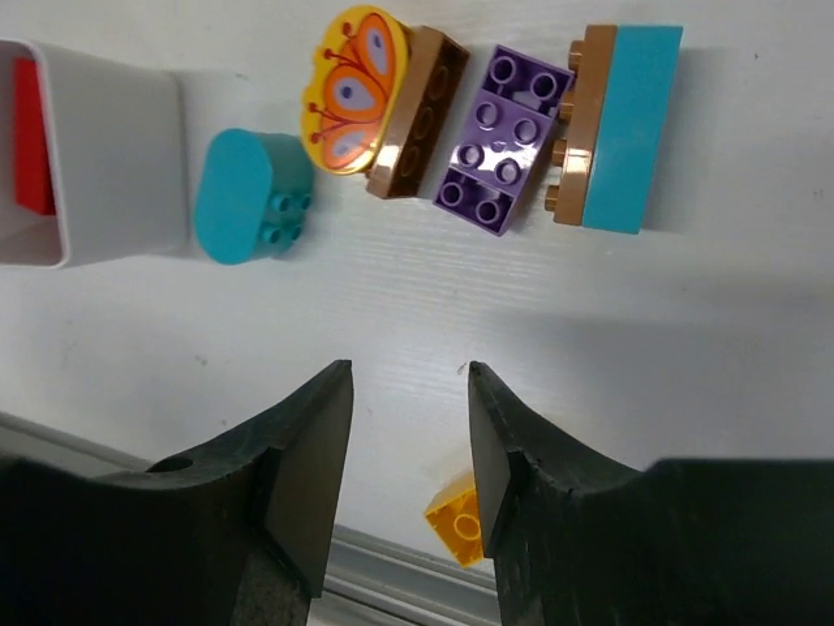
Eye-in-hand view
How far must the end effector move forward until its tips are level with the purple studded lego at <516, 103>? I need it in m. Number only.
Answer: 0.096
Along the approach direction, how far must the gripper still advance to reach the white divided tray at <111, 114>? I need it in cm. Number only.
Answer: 13.4
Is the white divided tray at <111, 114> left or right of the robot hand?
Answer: left
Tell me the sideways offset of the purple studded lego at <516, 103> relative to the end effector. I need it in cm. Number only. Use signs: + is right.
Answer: 3.8
